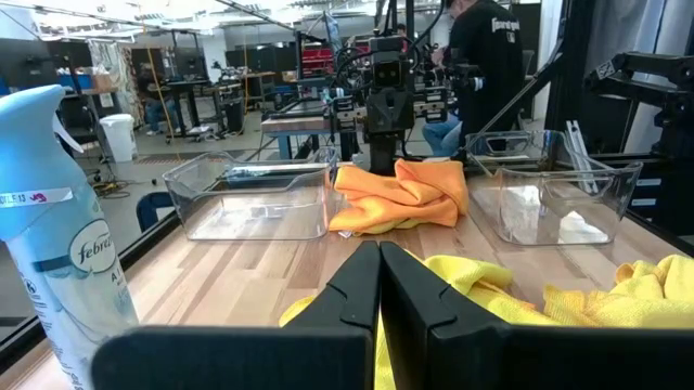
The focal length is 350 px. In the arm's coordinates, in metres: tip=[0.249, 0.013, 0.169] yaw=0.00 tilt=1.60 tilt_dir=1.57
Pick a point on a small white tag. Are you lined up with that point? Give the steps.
Small white tag: at (29, 200)
Where the gripper would land, going straight down: below the image
Offset right in the image ≈ -0.221 m
Offset up in the image ≈ 0.115 m
Image right, in the arm's axes = (cos(yaw), sin(yaw)) = (cos(0.00), sin(0.00)) = (1.000, 0.000)
Image up, in the arm's axes = (-sin(yaw), cos(yaw)) = (0.000, 1.000)
Move = offset right · image right + offset up · image up = -0.221 · (1.000, 0.000) + 0.115 · (0.000, 1.000) = (-0.221, 0.115) m
New position = tip + move = (0.249, 0.013) + (-0.221, 0.115) = (0.028, 0.128) m
Length of the move = √((-0.221)² + 0.115²) = 0.249 m
Lined up (within 0.02 m)? 0.249 ≥ 0.02, so no
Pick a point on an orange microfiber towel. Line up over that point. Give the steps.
Orange microfiber towel: at (420, 196)
Where the gripper would land, going straight down: below the image
Offset right in the image ≈ 0.081 m
Offset up in the image ≈ 0.395 m
Image right, in the arm's axes = (cos(yaw), sin(yaw)) = (cos(0.00), sin(0.00)) = (1.000, 0.000)
Image up, in the arm's axes = (-sin(yaw), cos(yaw)) = (0.000, 1.000)
Move = offset right · image right + offset up · image up = 0.081 · (1.000, 0.000) + 0.395 · (0.000, 1.000) = (0.081, 0.395) m
New position = tip + move = (0.249, 0.013) + (0.081, 0.395) = (0.330, 0.408) m
Length of the move = √(0.081² + 0.395²) = 0.403 m
Lined up already (within 0.02 m)? 0.403 ≥ 0.02, so no
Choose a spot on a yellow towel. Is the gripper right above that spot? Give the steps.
Yellow towel: at (648, 302)
Where the gripper would land, going straight down: below the image
Offset right in the image ≈ 0.216 m
Offset up in the image ≈ 0.139 m
Image right, in the arm's axes = (cos(yaw), sin(yaw)) = (cos(0.00), sin(0.00)) = (1.000, 0.000)
Image up, in the arm's axes = (-sin(yaw), cos(yaw)) = (0.000, 1.000)
Move = offset right · image right + offset up · image up = 0.216 · (1.000, 0.000) + 0.139 · (0.000, 1.000) = (0.216, 0.139) m
New position = tip + move = (0.249, 0.013) + (0.216, 0.139) = (0.465, 0.152) m
Length of the move = √(0.216² + 0.139²) = 0.257 m
Lined up (within 0.02 m)? 0.257 ≥ 0.02, so no
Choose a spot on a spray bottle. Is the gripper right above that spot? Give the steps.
Spray bottle: at (54, 228)
Where the gripper would land, going straight down: below the image
Offset right in the image ≈ -0.215 m
Offset up in the image ≈ 0.119 m
Image right, in the arm's axes = (cos(yaw), sin(yaw)) = (cos(0.00), sin(0.00)) = (1.000, 0.000)
Image up, in the arm's axes = (-sin(yaw), cos(yaw)) = (0.000, 1.000)
Move = offset right · image right + offset up · image up = -0.215 · (1.000, 0.000) + 0.119 · (0.000, 1.000) = (-0.215, 0.119) m
New position = tip + move = (0.249, 0.013) + (-0.215, 0.119) = (0.034, 0.132) m
Length of the move = √((-0.215)² + 0.119²) = 0.246 m
Lined up (within 0.02 m)? 0.246 ≥ 0.02, so no
